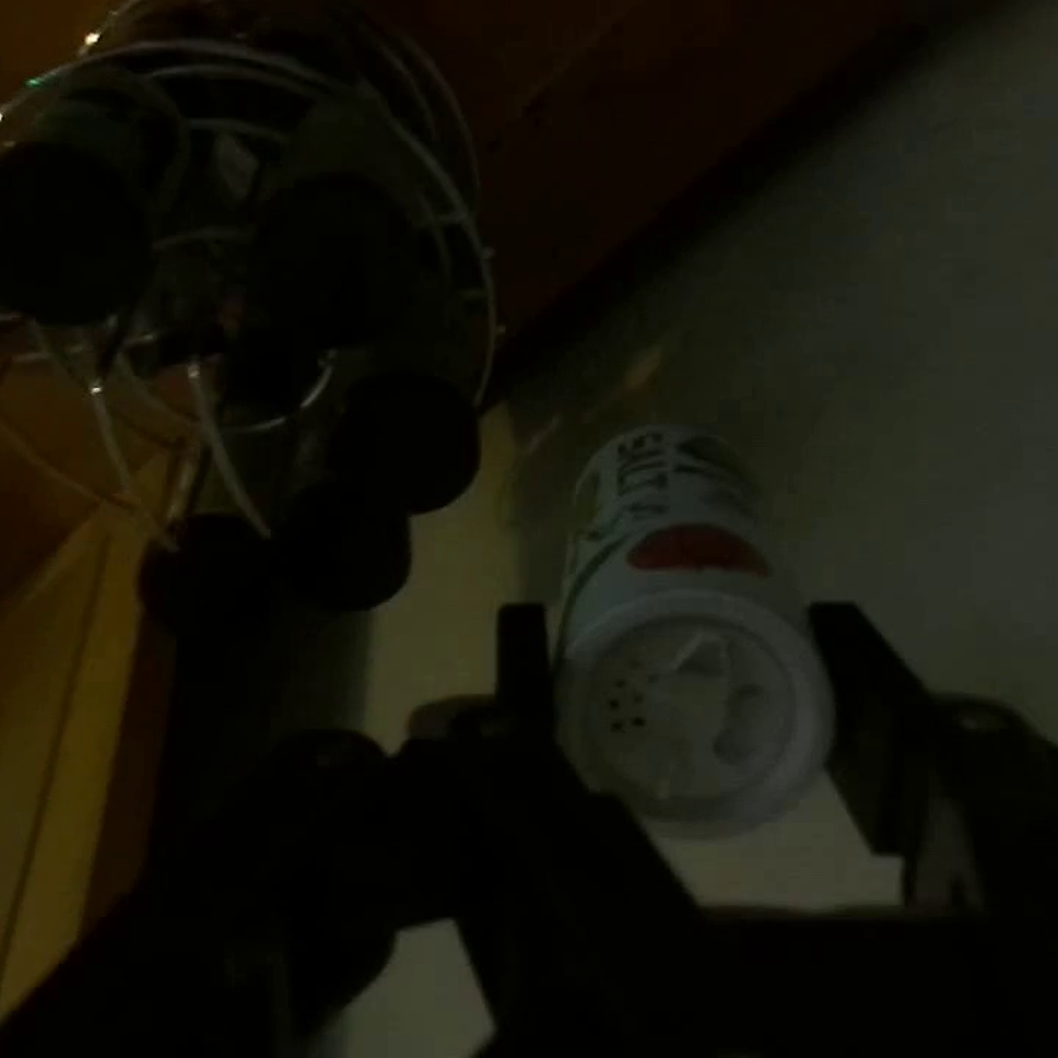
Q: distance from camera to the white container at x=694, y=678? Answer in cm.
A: 15.6 centimeters
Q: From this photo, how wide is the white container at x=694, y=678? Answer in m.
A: 0.036 meters
